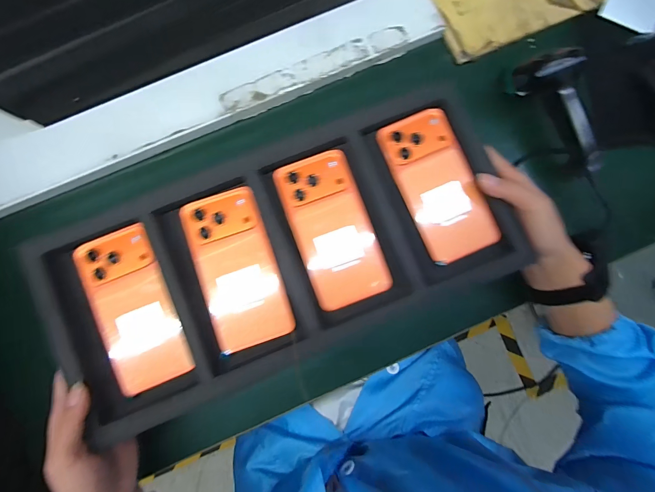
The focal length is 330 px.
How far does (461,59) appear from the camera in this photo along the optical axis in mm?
455

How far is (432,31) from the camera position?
1.460 ft

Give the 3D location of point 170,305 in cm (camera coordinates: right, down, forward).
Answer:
(-16.0, 6.1, 34.0)

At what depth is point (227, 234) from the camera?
35.3 cm

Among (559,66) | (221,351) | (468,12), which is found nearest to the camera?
(221,351)

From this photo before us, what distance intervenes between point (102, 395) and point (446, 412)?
427mm

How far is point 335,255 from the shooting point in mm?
356

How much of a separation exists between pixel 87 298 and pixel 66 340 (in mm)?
42

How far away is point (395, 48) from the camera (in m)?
0.443

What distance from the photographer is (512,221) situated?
1.152 ft

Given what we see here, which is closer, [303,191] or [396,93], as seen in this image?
[303,191]

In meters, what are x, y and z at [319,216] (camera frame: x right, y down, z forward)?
(-0.009, -0.032, 0.359)

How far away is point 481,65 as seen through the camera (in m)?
0.464

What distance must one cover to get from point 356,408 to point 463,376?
18.6cm

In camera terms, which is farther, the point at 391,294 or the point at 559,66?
the point at 559,66

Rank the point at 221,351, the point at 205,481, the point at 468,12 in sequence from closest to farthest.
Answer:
the point at 221,351
the point at 468,12
the point at 205,481

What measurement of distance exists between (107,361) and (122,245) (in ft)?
0.393

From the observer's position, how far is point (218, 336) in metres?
0.343

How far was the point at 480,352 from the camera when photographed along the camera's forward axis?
118.1 centimetres

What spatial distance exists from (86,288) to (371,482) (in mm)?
348

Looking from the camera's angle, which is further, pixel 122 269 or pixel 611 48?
pixel 611 48

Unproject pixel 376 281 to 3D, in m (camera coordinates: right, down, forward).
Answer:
(0.052, 0.038, 0.355)

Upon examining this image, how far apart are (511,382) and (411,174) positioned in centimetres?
109.7
